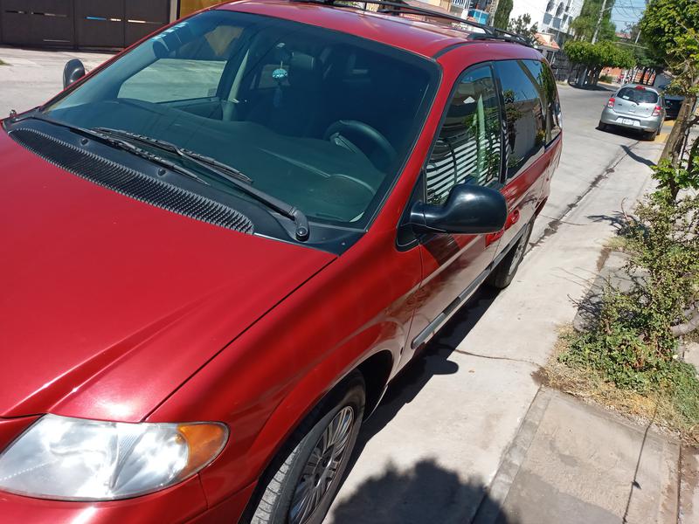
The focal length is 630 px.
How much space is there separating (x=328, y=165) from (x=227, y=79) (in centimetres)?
103

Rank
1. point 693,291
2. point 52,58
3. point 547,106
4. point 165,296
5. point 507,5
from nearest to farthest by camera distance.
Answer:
1. point 165,296
2. point 693,291
3. point 547,106
4. point 52,58
5. point 507,5

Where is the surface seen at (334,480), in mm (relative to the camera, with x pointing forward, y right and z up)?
(2576, -62, -890)

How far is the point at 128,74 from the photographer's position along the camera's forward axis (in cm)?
323

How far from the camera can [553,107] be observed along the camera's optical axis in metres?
5.11

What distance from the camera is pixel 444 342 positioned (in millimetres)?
4398

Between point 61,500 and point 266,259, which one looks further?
point 266,259

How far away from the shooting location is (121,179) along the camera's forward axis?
2357 mm

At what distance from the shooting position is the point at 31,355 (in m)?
1.62

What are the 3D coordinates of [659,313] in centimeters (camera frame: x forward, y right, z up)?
(401, 196, -33)

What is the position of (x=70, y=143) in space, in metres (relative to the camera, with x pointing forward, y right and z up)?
(2.63, -1.16, 0.49)

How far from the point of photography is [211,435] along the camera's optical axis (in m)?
1.66

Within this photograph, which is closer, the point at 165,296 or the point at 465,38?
the point at 165,296

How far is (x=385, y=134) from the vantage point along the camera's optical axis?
2672 millimetres

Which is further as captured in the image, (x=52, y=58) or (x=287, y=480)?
(x=52, y=58)

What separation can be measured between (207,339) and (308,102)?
1.44m

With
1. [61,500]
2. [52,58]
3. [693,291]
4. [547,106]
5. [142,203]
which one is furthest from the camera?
[52,58]

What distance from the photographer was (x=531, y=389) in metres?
4.00

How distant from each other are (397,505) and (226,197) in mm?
1599

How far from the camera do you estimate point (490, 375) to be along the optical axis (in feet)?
13.4

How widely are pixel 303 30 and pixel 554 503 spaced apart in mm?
2579

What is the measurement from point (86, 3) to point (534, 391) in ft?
57.3

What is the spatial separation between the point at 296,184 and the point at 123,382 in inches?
44.6
